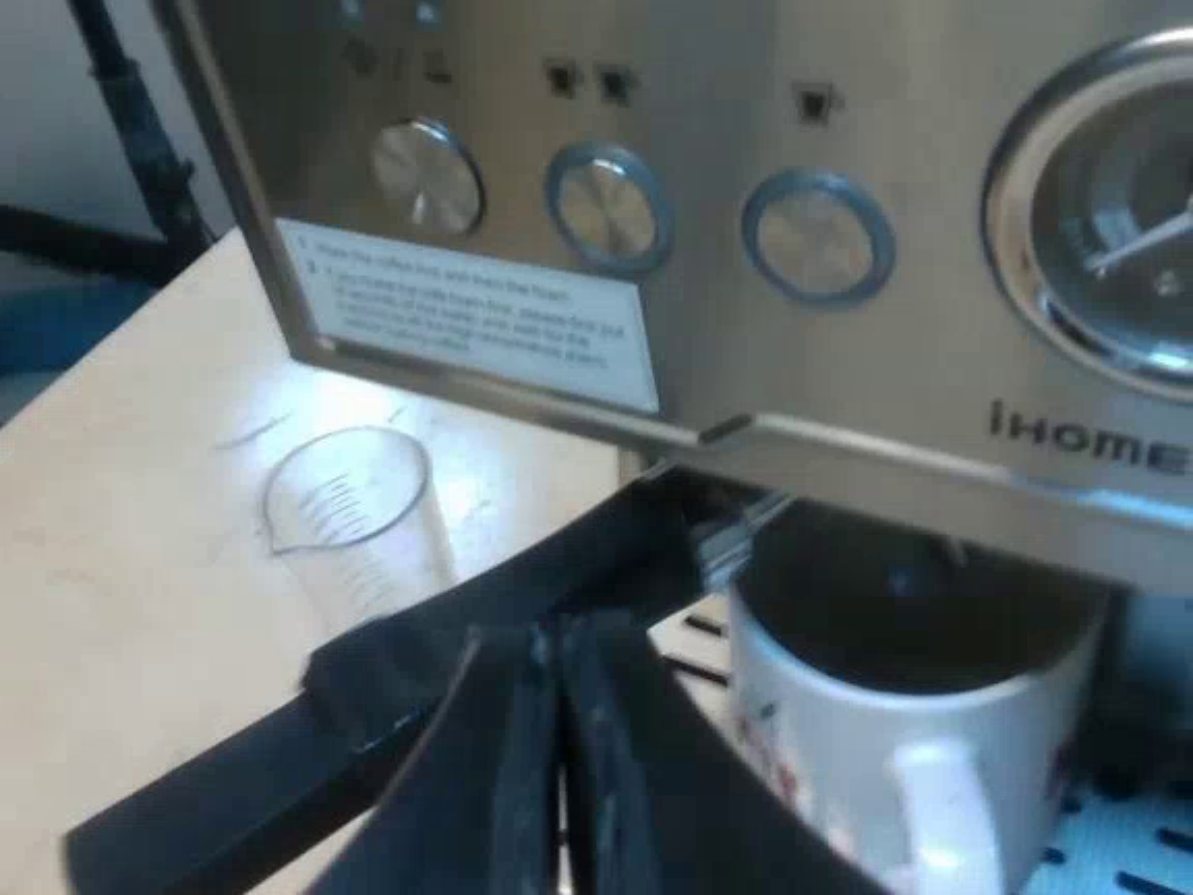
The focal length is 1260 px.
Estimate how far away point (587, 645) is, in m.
0.11
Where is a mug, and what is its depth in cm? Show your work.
Position in the image: (883, 730)
Endpoints: (734, 665), (1066, 756)
Apparent size = √((1066 − 734)² + (756 − 665)²) = 344 px
True size ≈ 7.3 cm
Depth = focal length × true size / apparent size = 1260 × 7.3 / 344 = 26.7 cm
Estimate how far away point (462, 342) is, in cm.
21.0
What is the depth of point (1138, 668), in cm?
33.5
